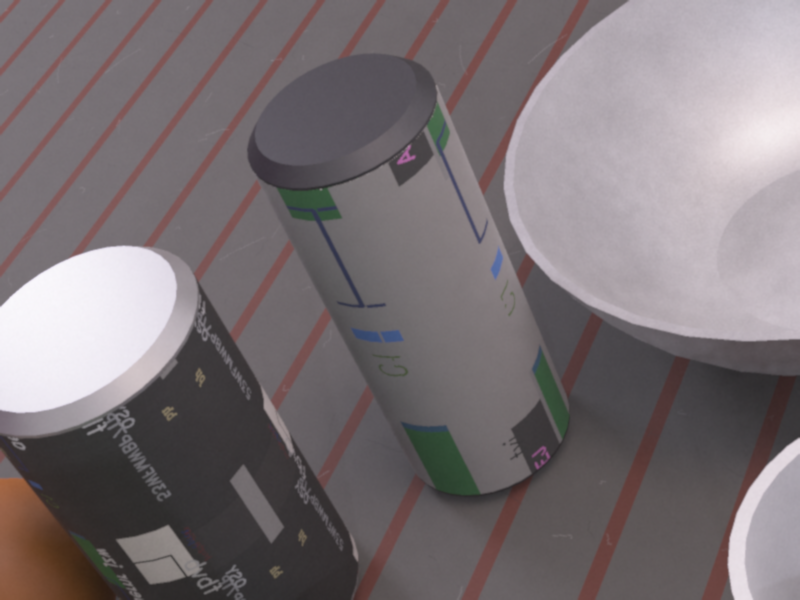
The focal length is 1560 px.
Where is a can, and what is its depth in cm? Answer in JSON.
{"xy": [412, 270], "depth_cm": 40.8}
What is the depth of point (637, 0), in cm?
52.6
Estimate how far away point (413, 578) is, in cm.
46.0
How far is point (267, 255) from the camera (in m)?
0.598
